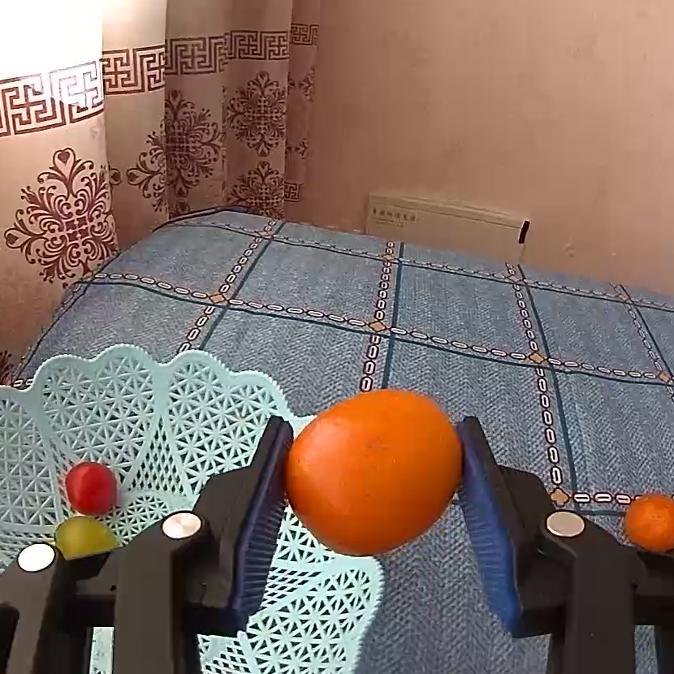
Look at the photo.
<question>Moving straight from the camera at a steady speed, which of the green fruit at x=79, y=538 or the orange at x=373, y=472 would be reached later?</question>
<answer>The green fruit</answer>
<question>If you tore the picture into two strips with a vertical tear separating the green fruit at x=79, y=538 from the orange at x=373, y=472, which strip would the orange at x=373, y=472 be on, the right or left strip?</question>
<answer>Right</answer>
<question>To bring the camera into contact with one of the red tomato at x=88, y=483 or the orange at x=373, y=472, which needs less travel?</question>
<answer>The orange</answer>
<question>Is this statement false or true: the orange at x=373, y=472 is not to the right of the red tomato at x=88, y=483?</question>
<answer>False</answer>
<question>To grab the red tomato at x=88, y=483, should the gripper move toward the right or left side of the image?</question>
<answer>Left</answer>
